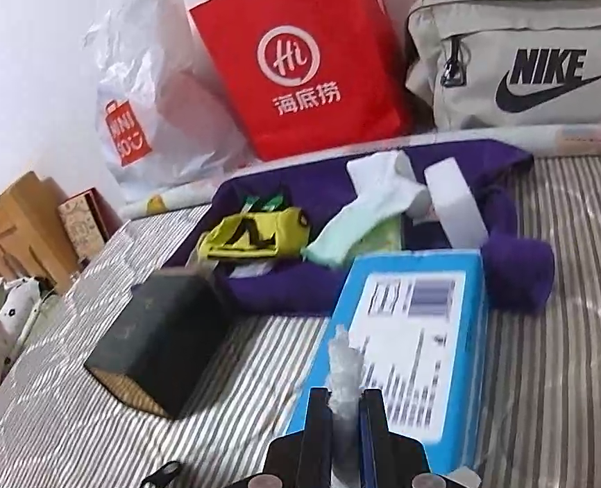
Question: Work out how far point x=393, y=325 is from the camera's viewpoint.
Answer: 23.2 cm

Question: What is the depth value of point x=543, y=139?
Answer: 39.7 cm

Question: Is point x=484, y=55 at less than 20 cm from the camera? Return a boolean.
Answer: false

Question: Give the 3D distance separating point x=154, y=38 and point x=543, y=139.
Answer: 52.6 cm

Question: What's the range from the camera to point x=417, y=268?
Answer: 26.3 cm

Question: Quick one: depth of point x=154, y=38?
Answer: 54.5 cm

